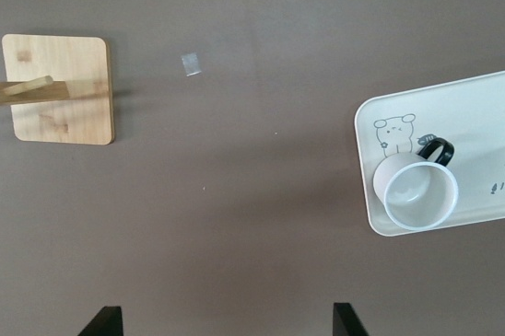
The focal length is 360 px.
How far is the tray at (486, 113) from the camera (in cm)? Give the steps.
True size ≈ 21.7 cm
Edge pixels: (446, 83), (470, 223)
Size in pixels = √((470 - 446)² + (223 - 83)²) = 142 px
Depth = focal length × true size / size in pixels = 360 × 21.7 / 142 = 55.0 cm
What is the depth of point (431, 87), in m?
0.505
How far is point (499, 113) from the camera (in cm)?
50.6
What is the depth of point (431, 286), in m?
0.586
